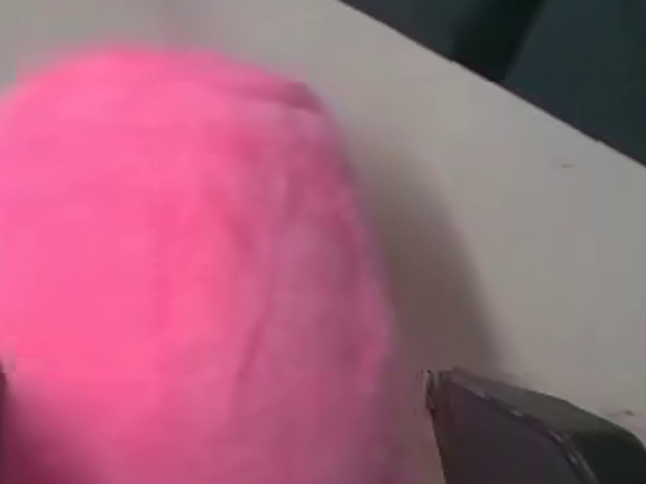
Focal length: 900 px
Guess how far point 456,421 is from the lens.

9.3 cm, roughly.

Guess how far point 337,428 is from the lens.

9.0 cm, roughly.

Guess how far point 340,294 is from the lens.

9.7 cm, roughly.

Guess how far point 267,376 is from the lens.

8.7 cm, roughly.

Guess how far point 233,85 is from the lens.

10.6 cm, roughly.

Guess how far point 105,335 is from the lens.

8.8 cm, roughly.

